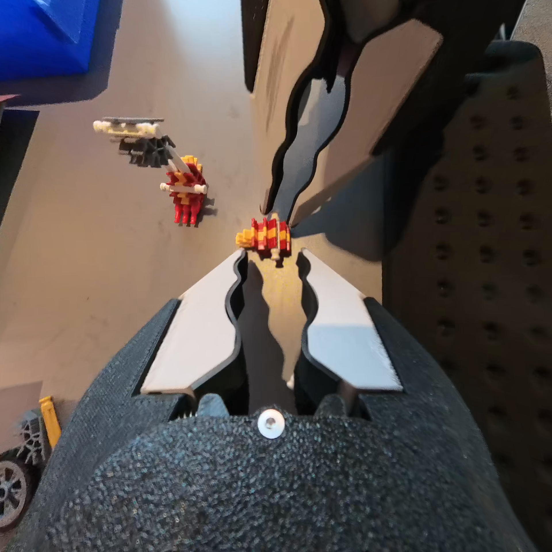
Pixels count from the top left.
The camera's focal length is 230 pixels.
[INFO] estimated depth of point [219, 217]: 17.7cm
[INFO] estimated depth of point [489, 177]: 14.0cm
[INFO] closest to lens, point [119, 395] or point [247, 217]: Point [119, 395]
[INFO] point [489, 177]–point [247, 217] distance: 15.6cm
